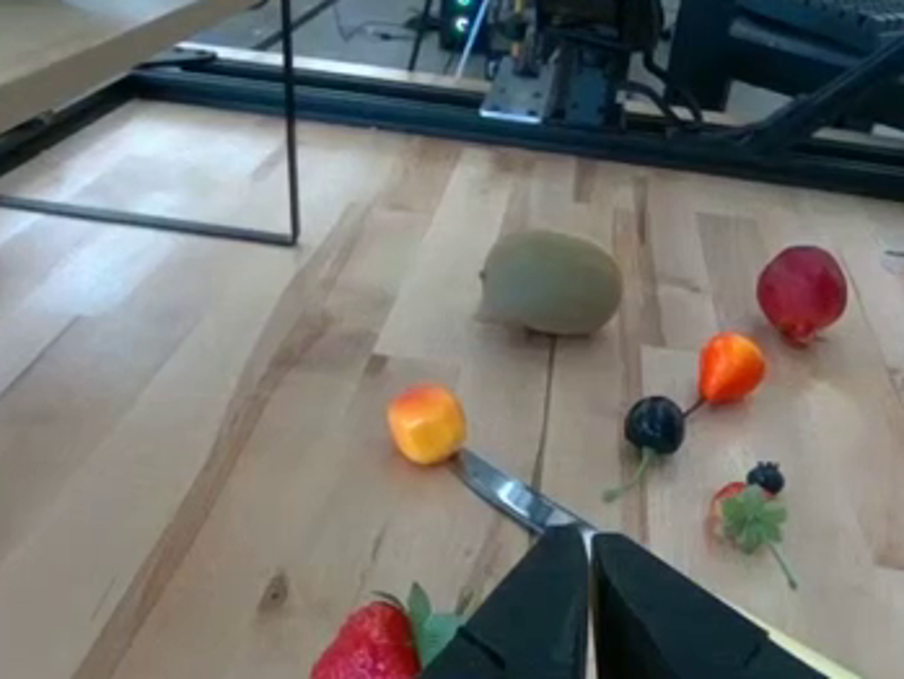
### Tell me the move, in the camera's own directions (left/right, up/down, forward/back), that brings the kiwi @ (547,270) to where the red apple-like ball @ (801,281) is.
right by 13.5 cm, down by 0.0 cm, forward by 2.7 cm

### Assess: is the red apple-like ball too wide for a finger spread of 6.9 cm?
no

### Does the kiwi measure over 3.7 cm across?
yes

